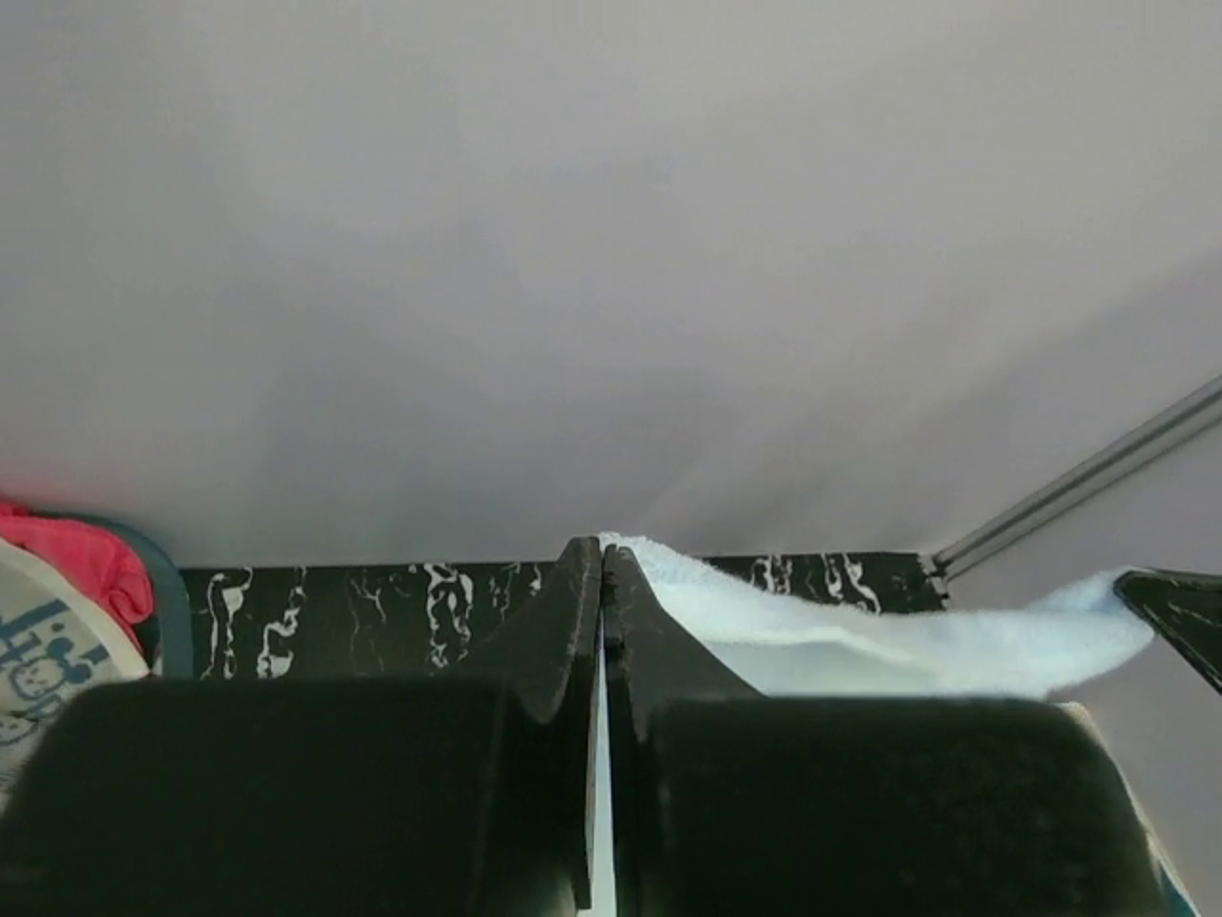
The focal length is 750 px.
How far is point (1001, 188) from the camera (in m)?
0.400
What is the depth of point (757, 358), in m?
0.484
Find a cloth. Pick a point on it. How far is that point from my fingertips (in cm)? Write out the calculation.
Where the fingertips would meet: at (604, 562), depth ≈ 14.9 cm
Cloth: at (90, 554), depth ≈ 43.9 cm
Ahead = object depth - fingertip depth = 43.9 - 14.9 = 29.0 cm
Right of the fingertips ≈ -31.0 cm
Down from the fingertips ≈ 3.4 cm
Total distance = √(ahead² + right² + down²) = √(29.0² + (-31.0)² + 3.4²) = 42.6 cm
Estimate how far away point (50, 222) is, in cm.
29.0
